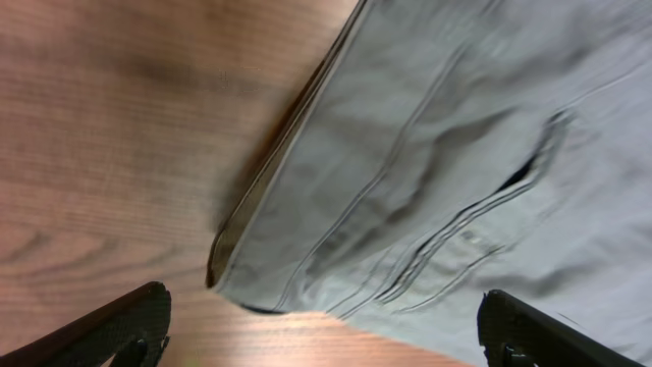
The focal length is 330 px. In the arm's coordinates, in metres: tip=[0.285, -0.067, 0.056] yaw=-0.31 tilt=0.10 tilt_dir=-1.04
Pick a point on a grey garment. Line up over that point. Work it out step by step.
Grey garment: pixel (479, 93)
Where the gripper would land: (316, 190)
Error right in the image ≈ 0.068 m
Error up in the image ≈ 0.042 m
Image right, in the arm's axes = (cos(yaw), sin(yaw)) = (cos(-0.31), sin(-0.31)) = (0.952, -0.305)
Image up, in the arm's axes = (-sin(yaw), cos(yaw)) = (0.305, 0.952)
Move = error right * image right + error up * image up = 0.068 * (0.952, -0.305) + 0.042 * (0.305, 0.952) = (0.078, 0.019) m
New position = tip + move = (0.285, -0.067) + (0.078, 0.019) = (0.363, -0.048) m
Length of the move = sqrt(0.078^2 + 0.019^2) = 0.080 m
Lined up already (within 0.02 m)? 0.080 >= 0.02, so no
